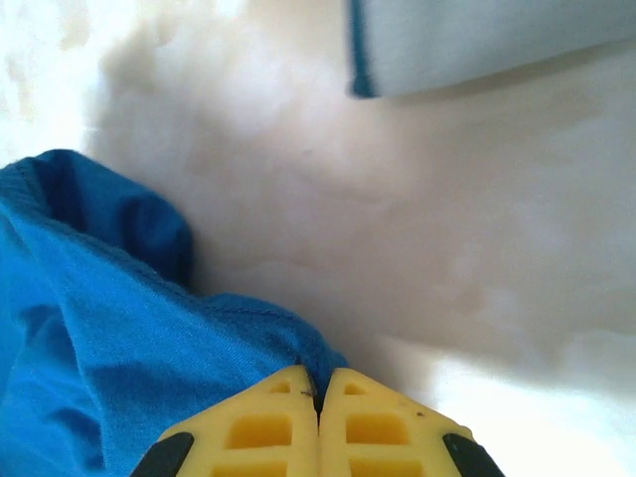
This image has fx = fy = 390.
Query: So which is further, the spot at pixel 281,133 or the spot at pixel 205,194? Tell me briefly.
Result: It's the spot at pixel 205,194.
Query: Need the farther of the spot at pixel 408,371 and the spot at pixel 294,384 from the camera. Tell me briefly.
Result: The spot at pixel 408,371.
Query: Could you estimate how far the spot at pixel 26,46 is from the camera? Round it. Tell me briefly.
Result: Estimated at 7 inches.
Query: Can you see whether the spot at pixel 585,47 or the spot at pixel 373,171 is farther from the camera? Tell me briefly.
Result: The spot at pixel 373,171 is the more distant one.
